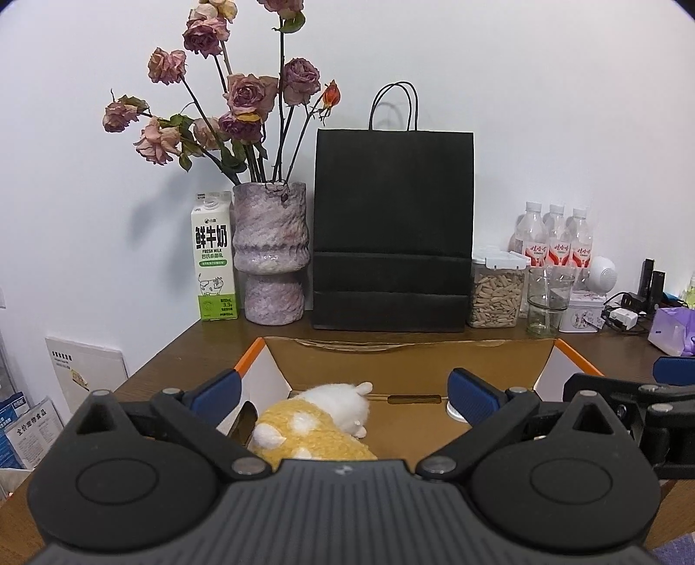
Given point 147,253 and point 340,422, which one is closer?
point 340,422

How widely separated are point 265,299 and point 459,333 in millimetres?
340

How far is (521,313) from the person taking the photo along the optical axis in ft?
1.835

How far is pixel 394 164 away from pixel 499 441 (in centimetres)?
48.0

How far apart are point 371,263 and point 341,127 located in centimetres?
27.6

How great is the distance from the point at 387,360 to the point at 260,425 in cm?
15.9

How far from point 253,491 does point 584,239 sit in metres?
0.734

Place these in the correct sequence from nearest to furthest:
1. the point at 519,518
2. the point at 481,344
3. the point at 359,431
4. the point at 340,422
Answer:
the point at 519,518, the point at 340,422, the point at 359,431, the point at 481,344

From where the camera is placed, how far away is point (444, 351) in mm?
327

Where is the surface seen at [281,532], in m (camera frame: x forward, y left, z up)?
(0.042, 0.010, -0.040)

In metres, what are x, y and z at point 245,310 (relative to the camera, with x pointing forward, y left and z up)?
(0.584, 0.185, -0.037)

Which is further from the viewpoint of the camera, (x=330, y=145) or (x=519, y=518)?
(x=330, y=145)

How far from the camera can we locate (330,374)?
0.342m

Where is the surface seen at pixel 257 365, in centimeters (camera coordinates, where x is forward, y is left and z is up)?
(29.9, 8.4, -7.2)

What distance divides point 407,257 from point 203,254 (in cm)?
36.1

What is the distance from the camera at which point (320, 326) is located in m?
0.549

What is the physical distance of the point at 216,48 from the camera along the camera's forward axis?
333 millimetres

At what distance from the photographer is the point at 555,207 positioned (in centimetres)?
55.1

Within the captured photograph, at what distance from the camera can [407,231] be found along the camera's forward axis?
50.5 cm

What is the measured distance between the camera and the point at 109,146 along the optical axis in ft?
1.979

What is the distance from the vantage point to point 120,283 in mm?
699

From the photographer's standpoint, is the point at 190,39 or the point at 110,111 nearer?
the point at 190,39

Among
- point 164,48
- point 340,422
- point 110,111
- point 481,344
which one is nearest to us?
point 340,422
